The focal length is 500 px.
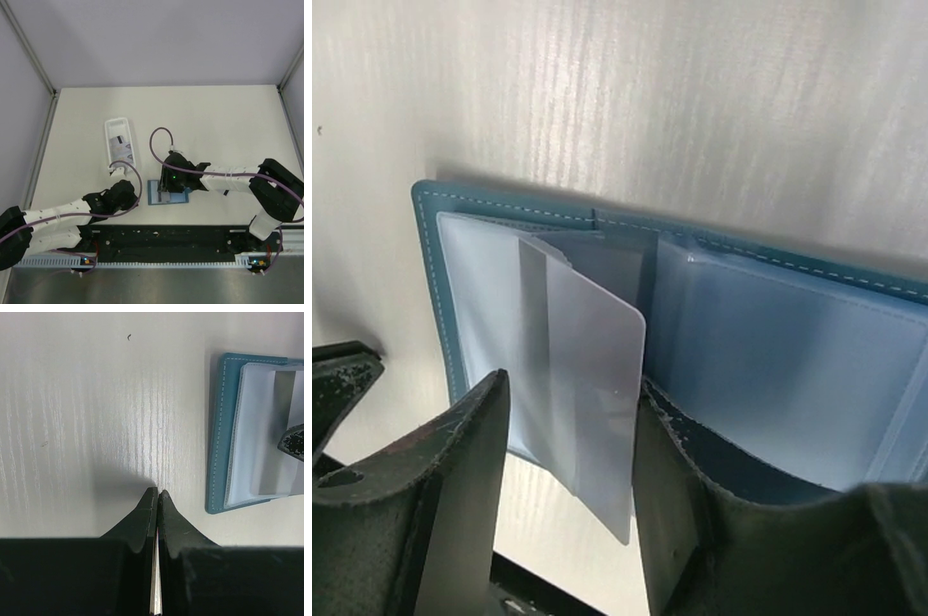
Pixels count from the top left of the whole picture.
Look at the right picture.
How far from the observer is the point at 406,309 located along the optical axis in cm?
18.5

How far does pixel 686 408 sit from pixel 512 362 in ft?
0.18

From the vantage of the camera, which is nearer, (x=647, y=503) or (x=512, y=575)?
(x=647, y=503)

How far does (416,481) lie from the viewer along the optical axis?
0.225 feet

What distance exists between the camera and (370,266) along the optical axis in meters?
0.18

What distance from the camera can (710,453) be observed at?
88 mm

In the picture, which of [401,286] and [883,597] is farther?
[401,286]

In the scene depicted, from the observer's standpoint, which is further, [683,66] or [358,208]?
[358,208]

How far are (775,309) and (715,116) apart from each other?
0.154 feet

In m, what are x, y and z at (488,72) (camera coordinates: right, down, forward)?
(-0.035, -0.063, 0.131)

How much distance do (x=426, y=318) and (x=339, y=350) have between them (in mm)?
42

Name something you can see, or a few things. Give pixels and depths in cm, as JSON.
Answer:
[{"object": "card holder", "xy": [786, 359], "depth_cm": 12.8}]

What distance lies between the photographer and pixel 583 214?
0.14 metres

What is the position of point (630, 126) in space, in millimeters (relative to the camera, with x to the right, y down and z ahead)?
(2, -44, 122)

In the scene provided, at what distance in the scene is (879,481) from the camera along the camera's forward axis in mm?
134

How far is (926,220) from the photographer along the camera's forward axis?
0.348 feet

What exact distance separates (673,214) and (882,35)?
0.05 meters

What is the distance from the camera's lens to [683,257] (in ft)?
0.41
